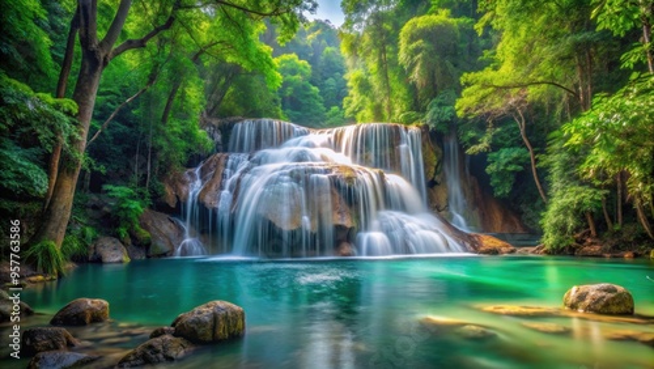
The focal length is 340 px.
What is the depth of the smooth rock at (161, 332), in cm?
361.9
